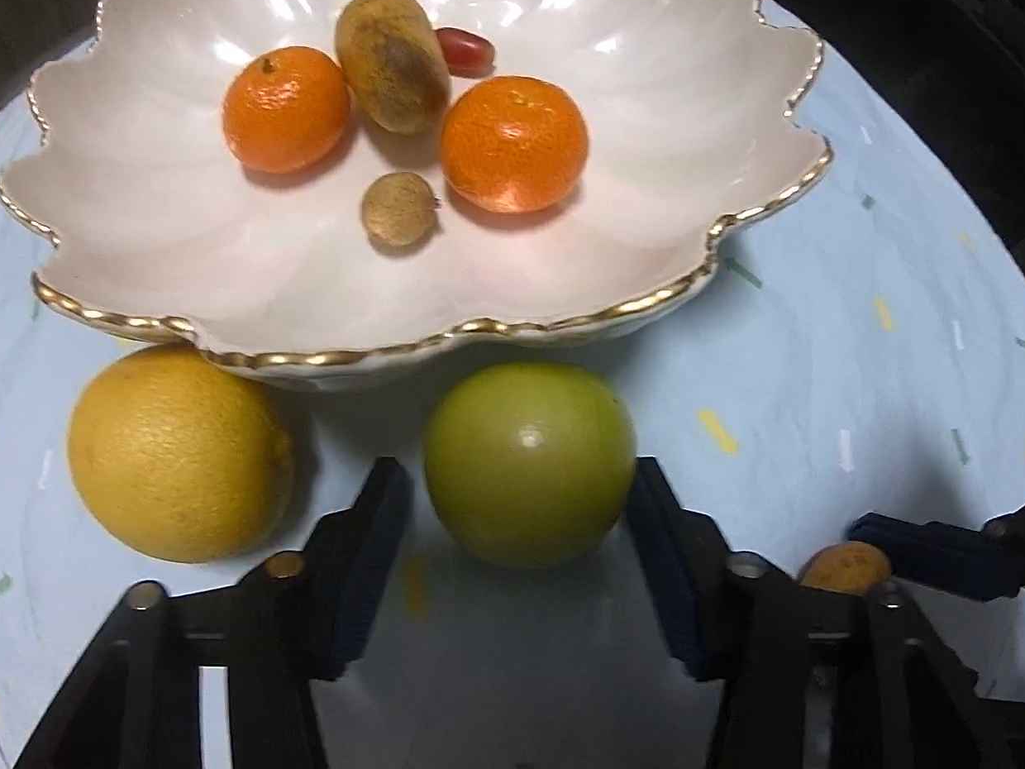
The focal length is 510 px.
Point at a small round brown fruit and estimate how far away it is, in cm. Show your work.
Location: (398, 207)
Endpoints: (364, 227), (432, 192)
Apparent size = sqrt((432 - 364)^2 + (227 - 192)^2) = 76 px
Physical size ≈ 2.2 cm
Distance from the camera = focal length * physical size / apparent size = 510 * 2.2 / 76 = 14.8 cm
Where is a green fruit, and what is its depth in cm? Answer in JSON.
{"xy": [531, 446], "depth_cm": 9.2}
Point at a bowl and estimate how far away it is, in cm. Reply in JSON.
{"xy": [169, 245], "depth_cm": 13.0}
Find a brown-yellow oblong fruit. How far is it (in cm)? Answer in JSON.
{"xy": [389, 50], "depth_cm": 12.5}
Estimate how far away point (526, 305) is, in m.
0.137
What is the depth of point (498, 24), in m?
0.210
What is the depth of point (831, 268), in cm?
16.8
